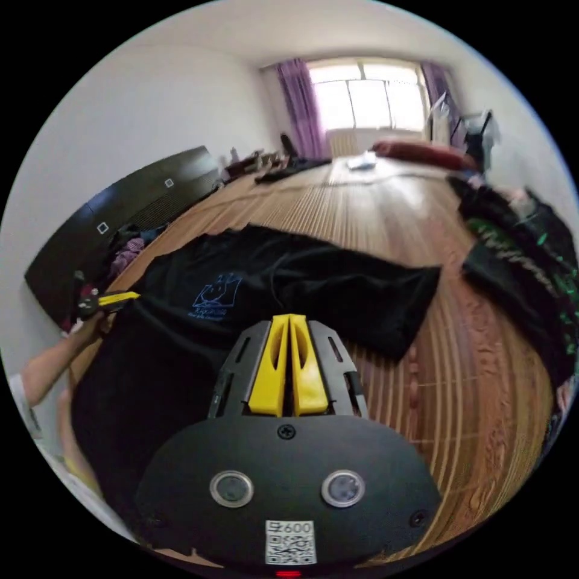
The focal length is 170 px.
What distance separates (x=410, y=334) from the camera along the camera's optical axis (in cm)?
19.5

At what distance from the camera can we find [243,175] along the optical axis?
1958mm

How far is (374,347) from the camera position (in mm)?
204

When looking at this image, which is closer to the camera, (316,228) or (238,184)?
(316,228)

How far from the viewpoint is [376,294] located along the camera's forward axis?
23.3 cm

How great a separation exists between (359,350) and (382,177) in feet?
2.790

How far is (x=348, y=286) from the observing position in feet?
0.820

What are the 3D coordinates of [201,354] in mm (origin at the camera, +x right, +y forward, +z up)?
(-150, 261, -101)

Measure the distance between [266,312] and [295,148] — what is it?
16.480 ft

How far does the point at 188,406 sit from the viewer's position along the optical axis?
207 mm

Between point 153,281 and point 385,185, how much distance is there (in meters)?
0.984

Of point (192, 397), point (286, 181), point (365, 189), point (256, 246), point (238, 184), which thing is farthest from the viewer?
point (238, 184)

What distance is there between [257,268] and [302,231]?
0.185 m

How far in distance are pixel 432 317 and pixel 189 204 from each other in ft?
7.424

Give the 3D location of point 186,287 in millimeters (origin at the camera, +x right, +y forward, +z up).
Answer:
(-274, 405, 22)

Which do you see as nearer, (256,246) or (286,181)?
(256,246)

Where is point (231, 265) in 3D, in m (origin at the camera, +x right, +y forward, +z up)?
(-0.145, 0.416, 0.079)

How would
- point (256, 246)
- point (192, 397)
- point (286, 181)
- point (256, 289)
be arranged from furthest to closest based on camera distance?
point (286, 181), point (256, 246), point (256, 289), point (192, 397)

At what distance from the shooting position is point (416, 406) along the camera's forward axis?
0.142 m

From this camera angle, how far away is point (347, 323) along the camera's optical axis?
0.230m

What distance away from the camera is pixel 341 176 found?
30.66 inches

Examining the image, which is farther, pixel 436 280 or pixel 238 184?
pixel 238 184

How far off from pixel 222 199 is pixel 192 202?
951 millimetres
